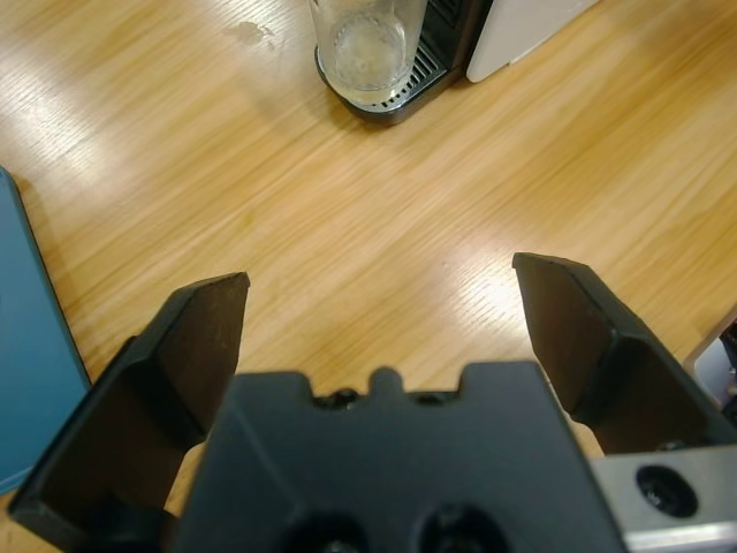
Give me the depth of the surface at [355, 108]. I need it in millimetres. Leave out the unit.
246
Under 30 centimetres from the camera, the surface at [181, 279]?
Yes
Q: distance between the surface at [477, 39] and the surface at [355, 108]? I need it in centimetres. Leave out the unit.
9.5
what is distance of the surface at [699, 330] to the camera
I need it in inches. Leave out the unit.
10.4
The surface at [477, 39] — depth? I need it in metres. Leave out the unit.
0.233
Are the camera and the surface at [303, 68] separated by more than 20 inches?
No
